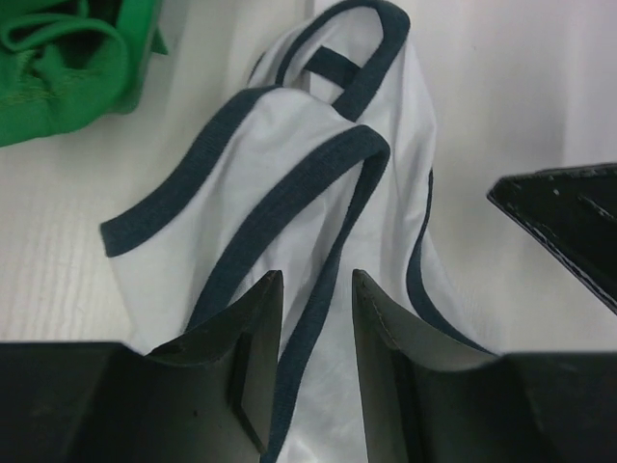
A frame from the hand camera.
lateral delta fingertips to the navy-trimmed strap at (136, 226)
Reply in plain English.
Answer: Probably 8 cm left.
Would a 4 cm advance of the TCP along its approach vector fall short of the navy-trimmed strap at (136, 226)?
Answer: No
